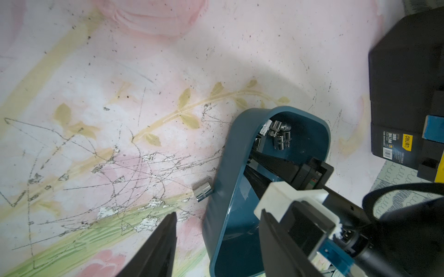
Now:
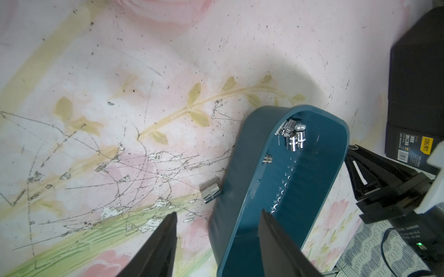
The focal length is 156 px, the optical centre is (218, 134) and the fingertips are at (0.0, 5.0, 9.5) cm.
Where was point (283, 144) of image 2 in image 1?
[271, 144]
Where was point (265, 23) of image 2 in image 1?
[248, 33]
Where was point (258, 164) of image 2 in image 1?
[244, 162]
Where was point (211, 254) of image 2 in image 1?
[206, 253]
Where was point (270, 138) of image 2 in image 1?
[255, 138]
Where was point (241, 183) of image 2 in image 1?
[230, 181]
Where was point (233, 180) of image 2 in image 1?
[223, 178]
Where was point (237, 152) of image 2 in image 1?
[226, 152]
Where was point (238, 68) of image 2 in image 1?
[225, 74]
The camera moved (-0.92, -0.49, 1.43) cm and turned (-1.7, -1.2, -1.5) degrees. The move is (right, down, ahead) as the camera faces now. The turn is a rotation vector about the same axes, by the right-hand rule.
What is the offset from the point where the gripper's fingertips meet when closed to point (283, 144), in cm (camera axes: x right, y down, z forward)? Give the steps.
Same point in image 1: (271, 144)
Lens distortion: small
Corrected for the turn = (271, 144) rotated by (1.7, 1.2, 1.5) degrees = (274, 141)
Shift in x = 274 − 283 = -9 px, too small to triangulate
Depth ≈ 26.2 cm
Right of the camera ≈ 10.8 cm
Down from the camera ≈ 1.5 cm
Offset = (right, down, depth) − fingertips = (10.8, 1.5, 26.2) − (0.0, 5.0, 9.5) = (10.8, -3.5, 16.7) cm
If I closed now, would that point be between the fingertips? no
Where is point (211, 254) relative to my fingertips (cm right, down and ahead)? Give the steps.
Same point in image 1: (206, 253)
Lens distortion: small
Corrected for the turn = (206, 253) rotated by (1.7, 1.2, 1.5) degrees = (207, 245)
Shift in y = 245 − 254 = -9 px, too small to triangulate
Depth ≈ 27.2 cm
Right of the camera ≈ -1.2 cm
Down from the camera ≈ 19.6 cm
Offset = (right, down, depth) − fingertips = (-1.2, 19.6, 27.2) − (0.0, 5.0, 9.5) = (-1.2, 14.6, 17.7) cm
If I closed now, would that point be between the fingertips? no
